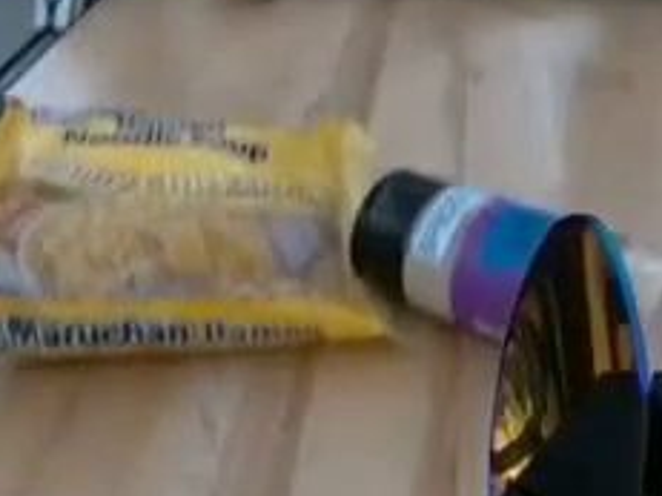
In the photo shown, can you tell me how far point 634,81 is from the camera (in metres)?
0.503

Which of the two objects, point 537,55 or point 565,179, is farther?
point 537,55

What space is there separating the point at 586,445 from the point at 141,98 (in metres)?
0.445

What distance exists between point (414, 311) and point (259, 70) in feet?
0.772

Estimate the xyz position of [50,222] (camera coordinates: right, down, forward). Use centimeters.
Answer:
(-8.5, -0.8, 31.6)

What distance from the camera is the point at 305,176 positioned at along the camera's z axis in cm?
35.3

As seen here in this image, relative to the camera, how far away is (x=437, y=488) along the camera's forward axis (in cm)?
26.9

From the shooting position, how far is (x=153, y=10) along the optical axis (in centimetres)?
60.6

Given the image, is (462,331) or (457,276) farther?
(462,331)

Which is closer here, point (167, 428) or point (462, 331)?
point (167, 428)

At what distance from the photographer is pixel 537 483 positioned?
7.3 cm

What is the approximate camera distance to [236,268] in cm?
31.4

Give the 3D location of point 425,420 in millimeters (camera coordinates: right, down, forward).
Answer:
(30, 54, 293)

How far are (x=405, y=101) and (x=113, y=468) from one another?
10.45 inches

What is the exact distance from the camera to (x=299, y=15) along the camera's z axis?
23.45 inches

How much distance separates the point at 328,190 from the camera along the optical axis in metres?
0.356

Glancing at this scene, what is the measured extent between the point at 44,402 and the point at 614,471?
0.266 meters
